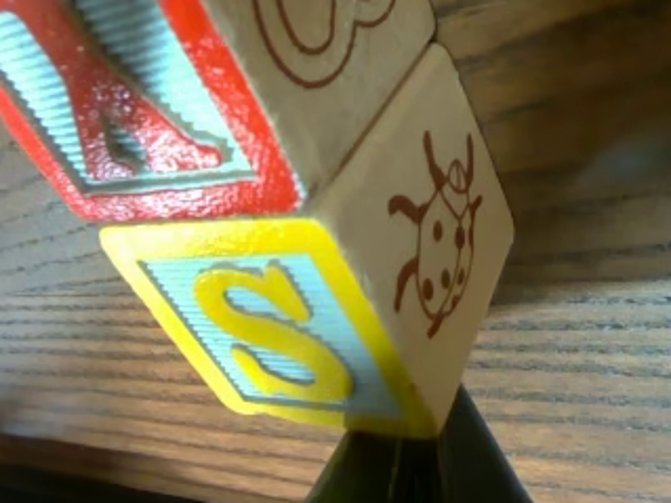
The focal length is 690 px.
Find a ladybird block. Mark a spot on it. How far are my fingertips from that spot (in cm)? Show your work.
Where the fingertips would meet: pixel (413, 403), depth ≈ 9.5 cm
Ladybird block: pixel (320, 304), depth ≈ 6.3 cm
Ahead = object depth − fingertip depth = 6.3 − 9.5 = -3.2 cm
Right of the fingertips ≈ -0.8 cm
Down from the fingertips ≈ -2.1 cm
Straight-line distance = √(ahead² + right² + down²) = √((-3.2)² + (-0.8)² + (-2.1)²) = 3.9 cm
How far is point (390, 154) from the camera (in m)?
0.065
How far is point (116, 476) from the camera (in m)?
0.211
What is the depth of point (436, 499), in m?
0.066
